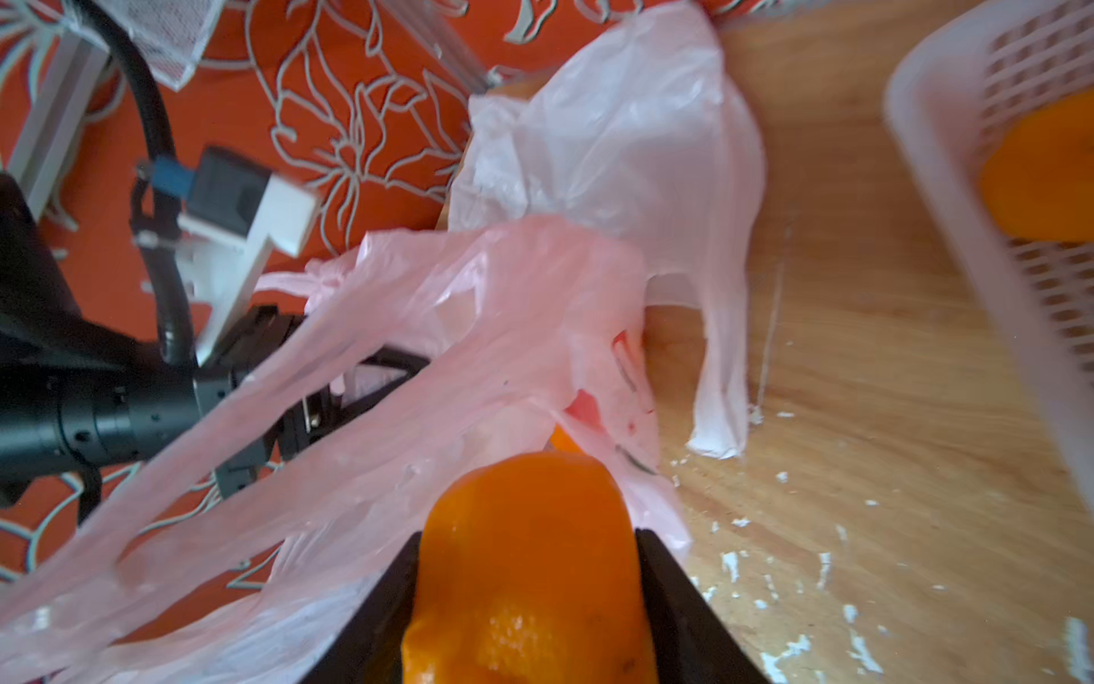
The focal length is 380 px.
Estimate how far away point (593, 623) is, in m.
0.070
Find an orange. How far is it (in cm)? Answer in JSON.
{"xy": [530, 611], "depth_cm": 6.9}
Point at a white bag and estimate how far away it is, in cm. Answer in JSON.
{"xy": [632, 148], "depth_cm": 40.6}
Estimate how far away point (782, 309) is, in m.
0.317
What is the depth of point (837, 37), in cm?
34.5
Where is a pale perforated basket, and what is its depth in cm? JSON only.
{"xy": [966, 96], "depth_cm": 22.2}
